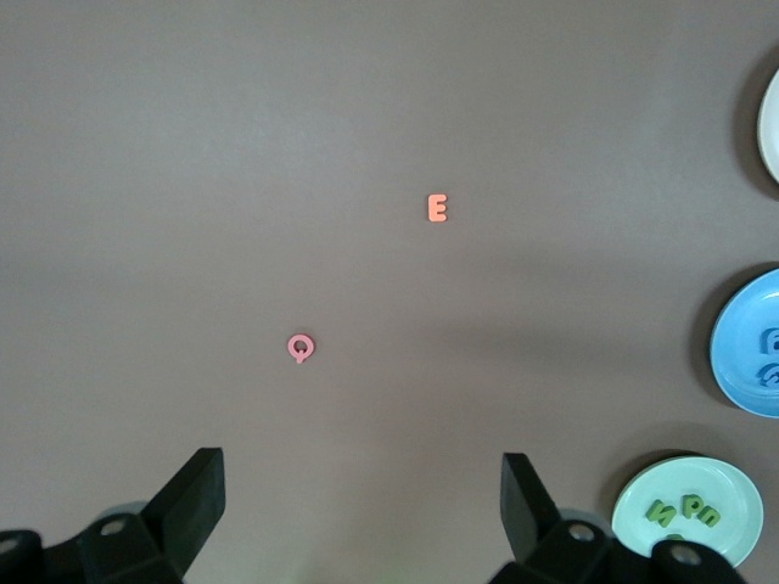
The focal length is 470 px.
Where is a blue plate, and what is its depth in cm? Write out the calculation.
Location: (745, 337)
Endpoints: (744, 287), (744, 409)
Apparent size = 409 - 287 = 122 px
True size ≈ 15.8 cm
Depth = focal length × true size / apparent size = 470 × 15.8 / 122 = 60.9 cm
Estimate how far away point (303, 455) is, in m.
0.646
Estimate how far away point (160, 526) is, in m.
0.113
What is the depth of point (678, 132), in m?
0.550
